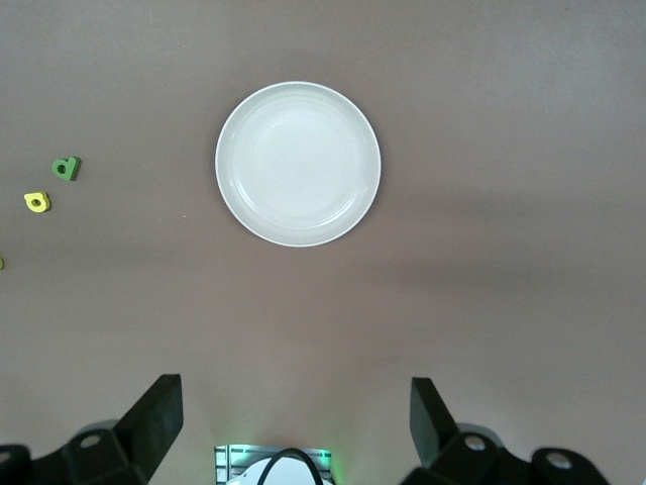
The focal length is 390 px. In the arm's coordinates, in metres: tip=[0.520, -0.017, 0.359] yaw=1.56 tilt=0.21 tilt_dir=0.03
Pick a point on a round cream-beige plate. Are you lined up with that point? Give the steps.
Round cream-beige plate: at (298, 163)
Where the gripper would land: (311, 201)
Offset right in the image: about -0.016 m
Offset up in the image: about 0.048 m
Image right, in the arm's axes = (cos(yaw), sin(yaw)) = (cos(1.56), sin(1.56)) = (0.011, 1.000)
Image up, in the arm's axes = (-sin(yaw), cos(yaw)) = (-1.000, 0.011)
Move = offset right * image right + offset up * image up = -0.016 * (0.011, 1.000) + 0.048 * (-1.000, 0.011) = (-0.048, -0.015) m
Goal = tip + move = (0.520, -0.017) + (-0.048, -0.015) = (0.472, -0.032) m
Length of the move = sqrt((-0.048)^2 + (-0.015)^2) = 0.050 m
Lined up (within 0.02 m)? 0.050 >= 0.02, so no
